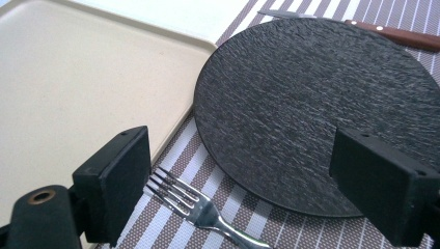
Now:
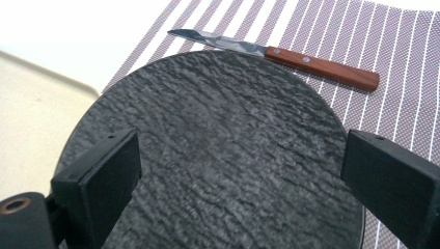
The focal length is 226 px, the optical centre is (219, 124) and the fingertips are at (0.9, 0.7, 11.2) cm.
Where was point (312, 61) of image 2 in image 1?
[385, 29]
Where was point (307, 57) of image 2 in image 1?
[380, 26]
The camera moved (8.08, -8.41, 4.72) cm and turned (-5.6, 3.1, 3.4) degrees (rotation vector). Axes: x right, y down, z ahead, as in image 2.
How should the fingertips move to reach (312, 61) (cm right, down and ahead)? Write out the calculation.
Match in image 1: (385, 29)
Lens distortion: small
Corrected for the turn = (385, 29) rotated by (5.6, -3.1, -3.4) degrees = (368, -4)
Parallax in y = -4 − 61 = -65 px
Pixels from centre = -4 − 124 = -128 px
Depth = (focal length × move down − pixels from centre × move ahead) / parallax = (226 × (-8.41) − (-128) × 4.72) / (-65) = (-1900.66 − (-604.16)) / (-65) = -1296.5 / (-65) = 19.9 cm
Right of the camera = (x − centre x) × depth / focal length = (312 − 219) × 19.9 / 226 = 8.2 cm
Down from the camera = (y − centre y) × depth / focal length = (61 − 124) × 19.9 / 226 = -5.5 cm
Offset = (right, down, depth) − fingertips = (8.2, -5.5, 19.9) − (0.9, 0.7, 11.2) = (7.3, -6.2, 8.7) cm
Would the fingertips close on that exact spot? no
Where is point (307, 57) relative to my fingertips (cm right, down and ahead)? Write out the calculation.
Match in image 1: (380, 26)
Lens distortion: small
Corrected for the turn = (380, 26) rotated by (5.6, -3.1, -3.4) degrees = (363, -7)
Parallax in y = -7 − 57 = -64 px
Pixels from centre = -7 − 124 = -131 px
Depth = (focal length × move down − pixels from centre × move ahead) / parallax = (226 × (-8.41) − (-131) × 4.72) / (-64) = (-1900.66 − (-618.32)) / (-64) = -1282.34 / (-64) = 20.0 cm
Right of the camera = (x − centre x) × depth / focal length = (307 − 219) × 20.0 / 226 = 7.8 cm
Down from the camera = (y − centre y) × depth / focal length = (57 − 124) × 20.0 / 226 = -5.9 cm
Offset = (right, down, depth) − fingertips = (7.8, -5.9, 20.0) − (0.9, 0.7, 11.2) = (6.9, -6.6, 8.8) cm
Would the fingertips close on that exact spot? no
